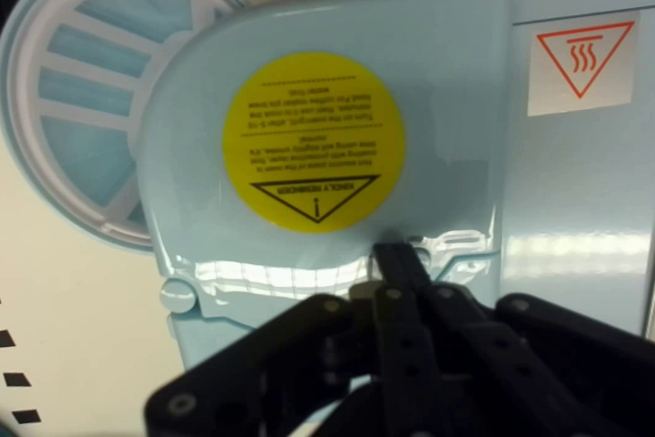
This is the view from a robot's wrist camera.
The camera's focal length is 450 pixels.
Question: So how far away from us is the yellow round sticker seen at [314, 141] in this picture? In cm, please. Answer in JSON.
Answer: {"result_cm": 16.8}

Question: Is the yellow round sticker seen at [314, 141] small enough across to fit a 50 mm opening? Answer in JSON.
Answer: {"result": false}

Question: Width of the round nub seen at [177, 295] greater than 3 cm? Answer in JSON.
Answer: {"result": false}

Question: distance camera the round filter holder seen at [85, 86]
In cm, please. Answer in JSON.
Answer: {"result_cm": 18.9}

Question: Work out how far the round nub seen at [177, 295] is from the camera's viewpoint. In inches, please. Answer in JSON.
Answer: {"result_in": 7.7}

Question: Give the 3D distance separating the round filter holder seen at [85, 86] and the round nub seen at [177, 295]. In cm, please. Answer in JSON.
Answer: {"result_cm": 9.7}

